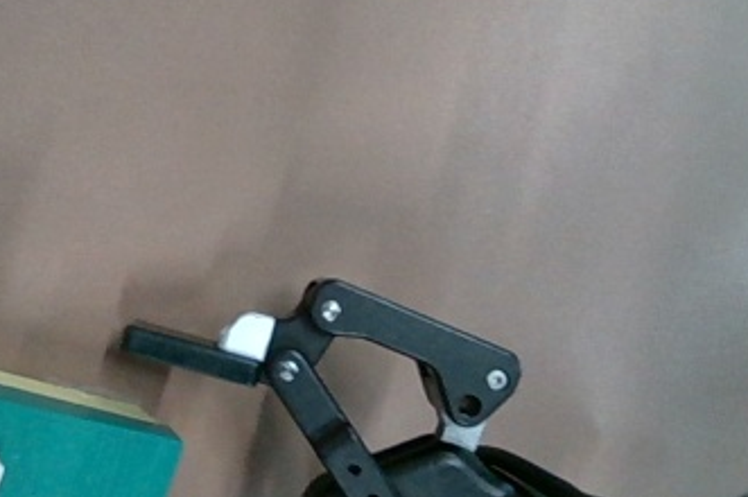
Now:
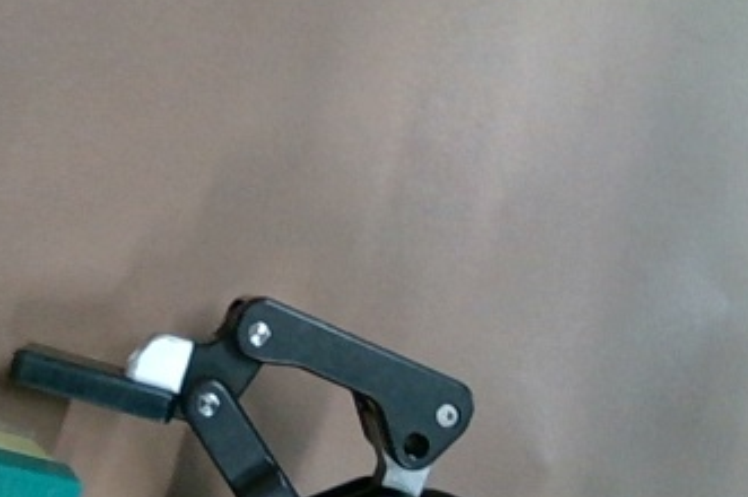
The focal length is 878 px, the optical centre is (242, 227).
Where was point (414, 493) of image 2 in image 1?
[470, 448]
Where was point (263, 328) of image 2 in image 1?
[334, 305]
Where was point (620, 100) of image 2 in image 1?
[667, 85]
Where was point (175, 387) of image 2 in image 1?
[260, 356]
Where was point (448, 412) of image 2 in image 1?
[498, 377]
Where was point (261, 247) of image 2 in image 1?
[329, 235]
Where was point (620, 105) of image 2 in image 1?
[667, 90]
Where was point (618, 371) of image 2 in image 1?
[667, 339]
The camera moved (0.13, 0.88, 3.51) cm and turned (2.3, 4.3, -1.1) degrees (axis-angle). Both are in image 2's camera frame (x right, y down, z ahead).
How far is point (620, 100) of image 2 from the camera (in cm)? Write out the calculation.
In image 1: (667, 85)
Lens distortion: small
Corrected for the turn = (667, 85) rotated by (-2.3, -4.3, 1.1) degrees = (589, 132)
Parallax in y = 132 - 100 = 32 px
Pixels from centre = 132 - 227 = -95 px
Depth = (focal length * move down - pixels from centre * move ahead) / parallax = (878 * 0.88 - (-95) * 3.51) / 32 = (772.64 - (-333.45)) / 32 = 1106.09 / 32 = 34.6 cm
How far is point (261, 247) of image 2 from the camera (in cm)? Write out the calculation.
In image 1: (329, 235)
Lens distortion: small
Corrected for the turn = (329, 235) rotated by (-2.3, -4.3, 1.1) degrees = (262, 271)
Parallax in y = 271 - 247 = 24 px
Pixels from centre = 271 - 227 = 44 px
Depth = (focal length * move down - pixels from centre * move ahead) / parallax = (878 * 0.88 - 44 * 3.51) / 24 = (772.64 - 154.44) / 24 = 618.2 / 24 = 25.8 cm
